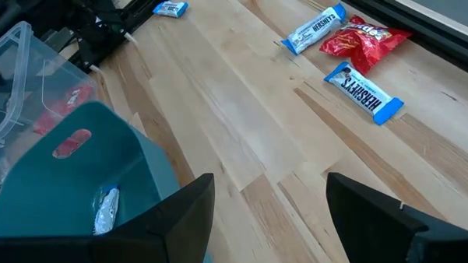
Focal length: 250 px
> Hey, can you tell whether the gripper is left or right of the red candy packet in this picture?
left
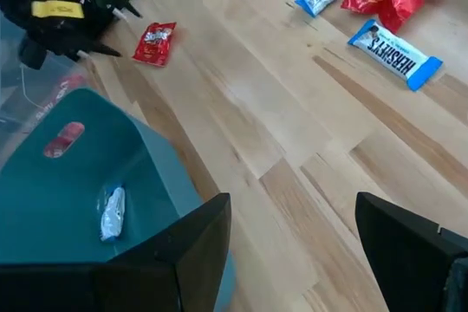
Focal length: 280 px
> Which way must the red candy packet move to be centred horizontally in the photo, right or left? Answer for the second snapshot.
right
